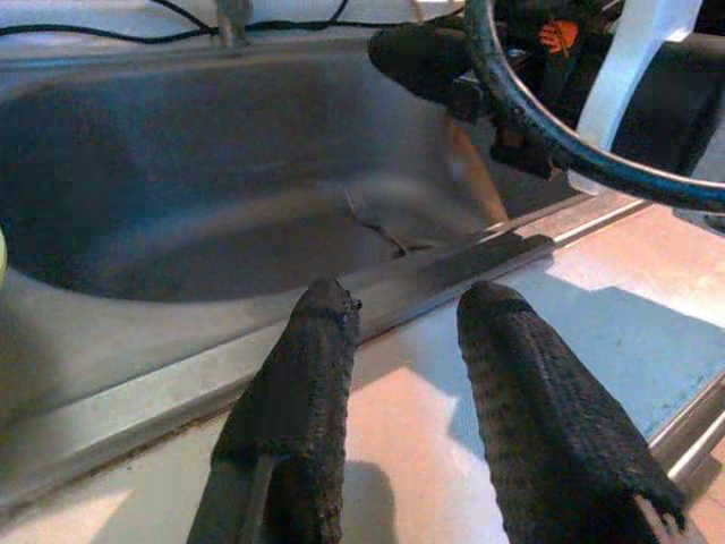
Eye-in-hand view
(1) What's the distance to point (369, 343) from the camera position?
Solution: The camera is 5.6 inches from point (369, 343).
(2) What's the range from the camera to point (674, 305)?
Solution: Its depth is about 7.0 inches.
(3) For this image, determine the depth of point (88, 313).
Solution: Looks like 5.7 inches.
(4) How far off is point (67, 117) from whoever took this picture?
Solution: Estimated at 14.6 inches.
